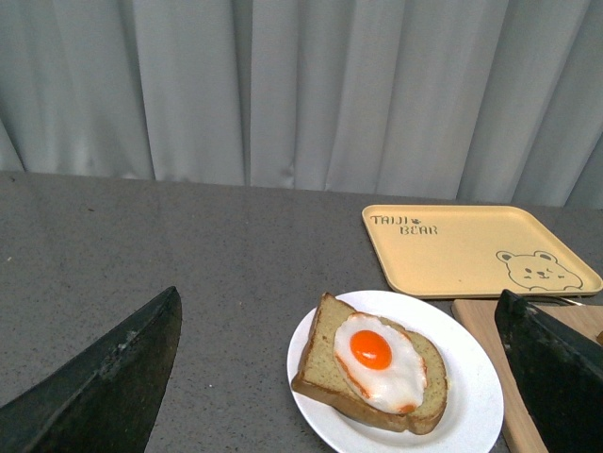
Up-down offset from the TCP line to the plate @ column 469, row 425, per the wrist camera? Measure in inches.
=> Down by 9.6 inches
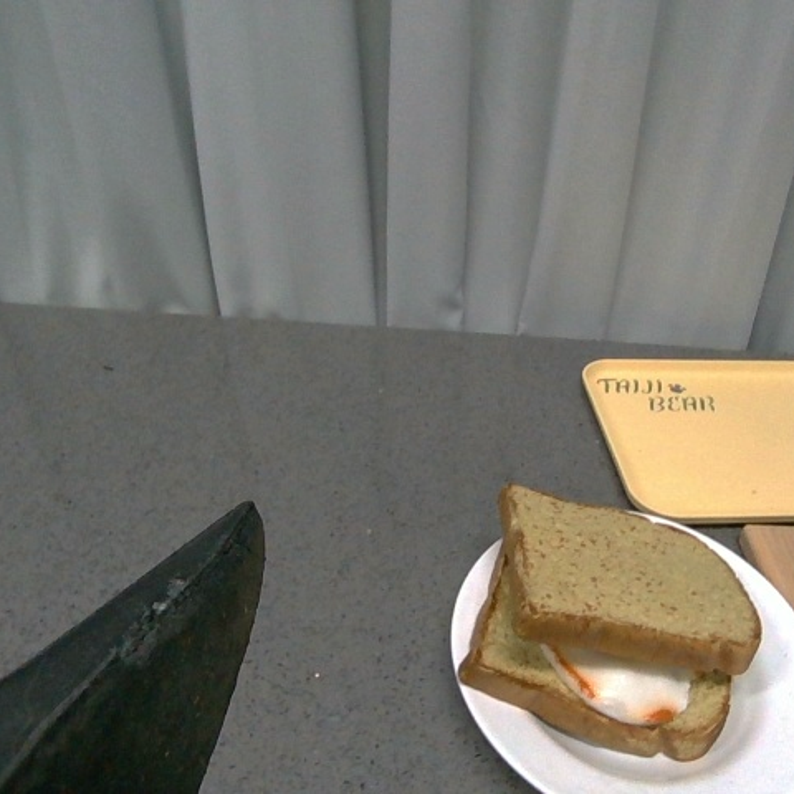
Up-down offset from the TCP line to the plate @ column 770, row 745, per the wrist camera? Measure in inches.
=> Down by 9.5 inches
